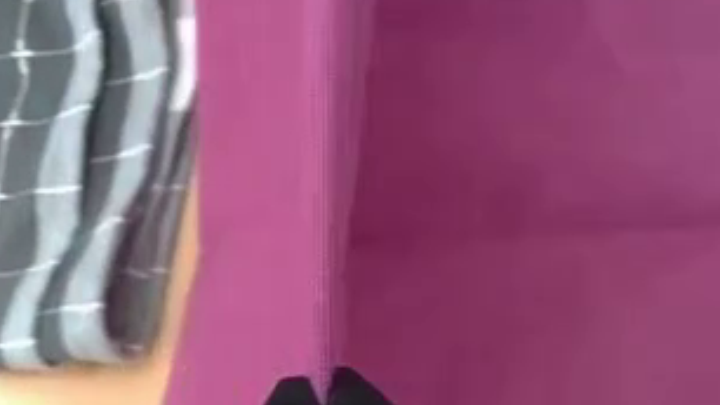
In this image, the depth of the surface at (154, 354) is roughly 27.5 cm.
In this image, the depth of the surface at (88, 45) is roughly 32.0 cm.
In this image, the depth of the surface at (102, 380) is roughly 27.8 cm.
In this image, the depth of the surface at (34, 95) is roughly 32.4 cm.
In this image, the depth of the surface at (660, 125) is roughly 24.4 cm.
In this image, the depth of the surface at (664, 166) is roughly 23.9 cm.
